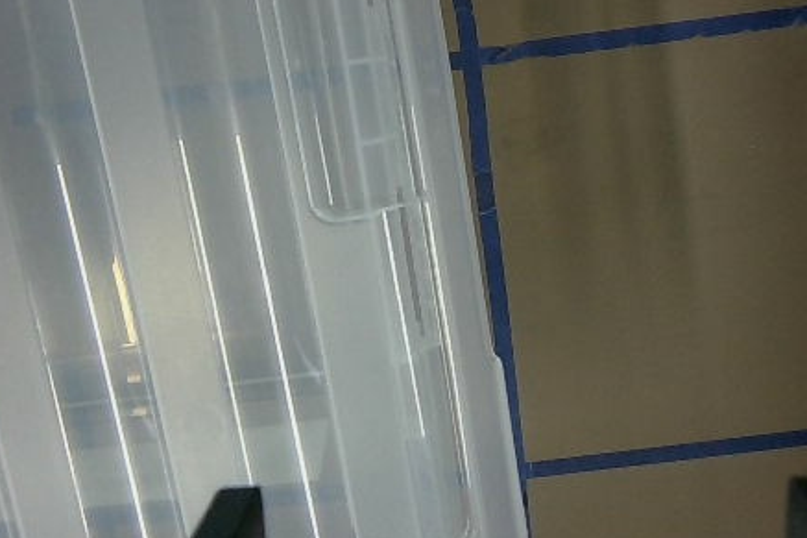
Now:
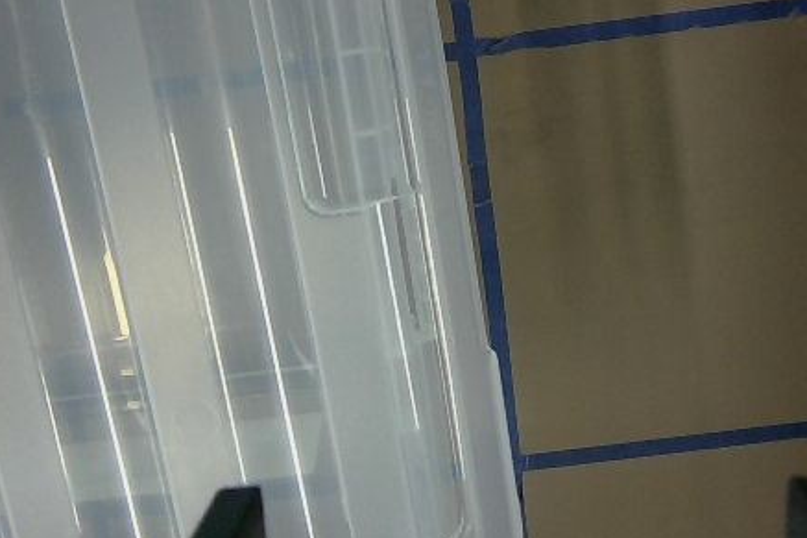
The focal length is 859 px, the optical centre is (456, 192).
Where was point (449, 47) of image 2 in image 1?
[454, 56]
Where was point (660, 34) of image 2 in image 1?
[662, 43]
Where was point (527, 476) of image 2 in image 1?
[532, 483]
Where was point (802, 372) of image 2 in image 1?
[806, 379]
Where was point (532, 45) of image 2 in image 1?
[537, 54]
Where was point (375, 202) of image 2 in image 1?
[381, 210]
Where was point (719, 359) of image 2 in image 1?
[723, 366]
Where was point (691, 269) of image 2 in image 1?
[695, 276]
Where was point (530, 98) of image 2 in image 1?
[535, 107]
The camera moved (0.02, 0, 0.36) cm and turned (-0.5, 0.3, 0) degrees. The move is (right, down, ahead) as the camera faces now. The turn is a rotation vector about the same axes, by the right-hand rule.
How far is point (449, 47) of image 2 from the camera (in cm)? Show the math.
Same point in image 1: (454, 56)
Lens distortion: small
Corrected for the turn = (454, 56) rotated by (0.5, -0.3, 0) degrees = (449, 48)
Parallax in y = 48 - 47 = 1 px, too small to triangulate
Estimated depth ≈ 45.5 cm
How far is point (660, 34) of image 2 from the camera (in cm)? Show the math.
Same point in image 1: (662, 43)
Lens distortion: small
Corrected for the turn = (662, 43) rotated by (0.5, -0.3, 0) degrees = (658, 35)
Parallax in x = 658 - 660 = -2 px, too small to triangulate
Estimated depth ≈ 45.6 cm
